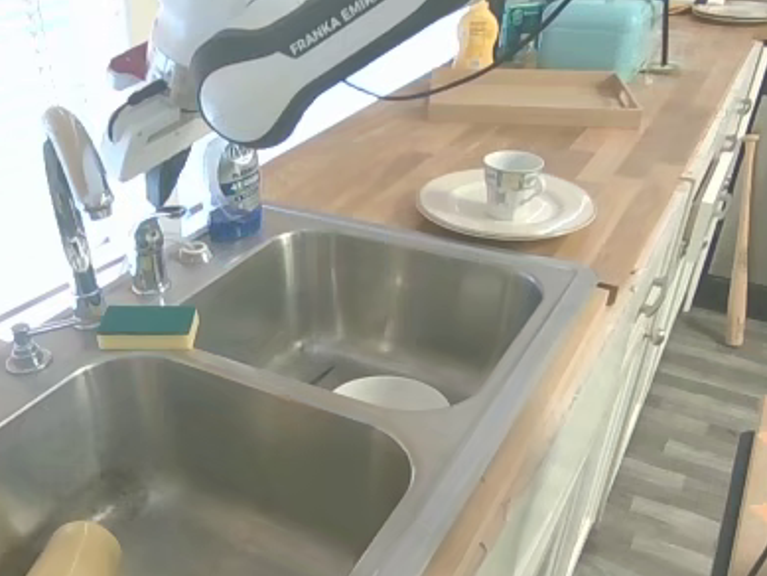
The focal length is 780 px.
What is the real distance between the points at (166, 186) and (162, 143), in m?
0.096
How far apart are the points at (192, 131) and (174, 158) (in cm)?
4.2
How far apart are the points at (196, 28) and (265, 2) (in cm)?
6.9
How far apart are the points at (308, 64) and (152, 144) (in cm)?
23.8
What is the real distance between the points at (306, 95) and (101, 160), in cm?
25.7
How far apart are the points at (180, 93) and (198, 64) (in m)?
0.112
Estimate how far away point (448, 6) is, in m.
0.544
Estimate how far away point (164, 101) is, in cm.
75.6
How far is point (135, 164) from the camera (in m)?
0.773
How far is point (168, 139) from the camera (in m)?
0.792
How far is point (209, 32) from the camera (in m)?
0.689
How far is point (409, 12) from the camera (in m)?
0.550
